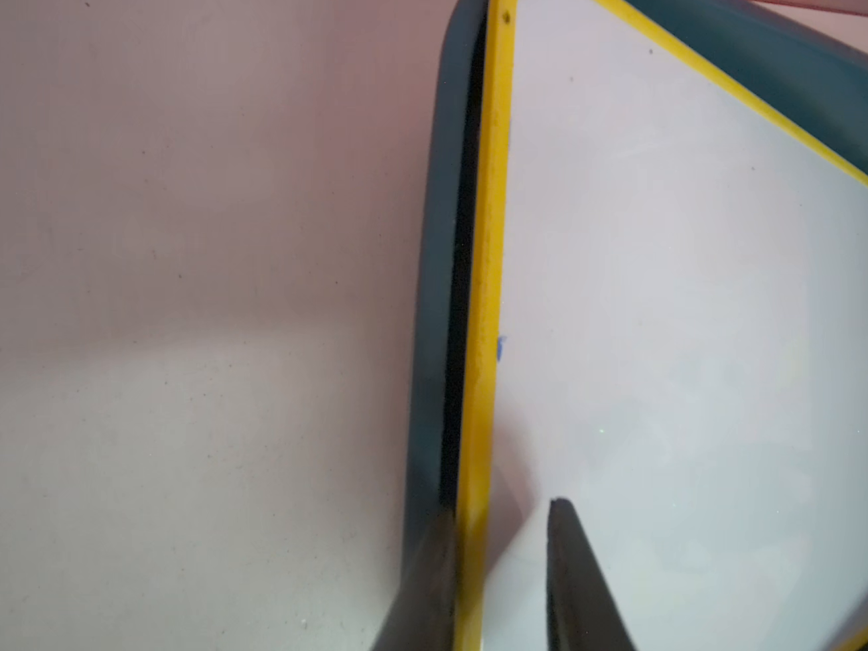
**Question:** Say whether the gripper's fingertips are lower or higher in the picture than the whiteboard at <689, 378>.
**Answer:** Lower.

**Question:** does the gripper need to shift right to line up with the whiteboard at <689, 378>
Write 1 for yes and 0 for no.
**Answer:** 1

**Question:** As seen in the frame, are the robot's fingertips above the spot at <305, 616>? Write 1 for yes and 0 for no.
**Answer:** 1.

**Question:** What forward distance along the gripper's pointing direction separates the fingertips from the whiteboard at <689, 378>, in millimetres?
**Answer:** 50 mm.

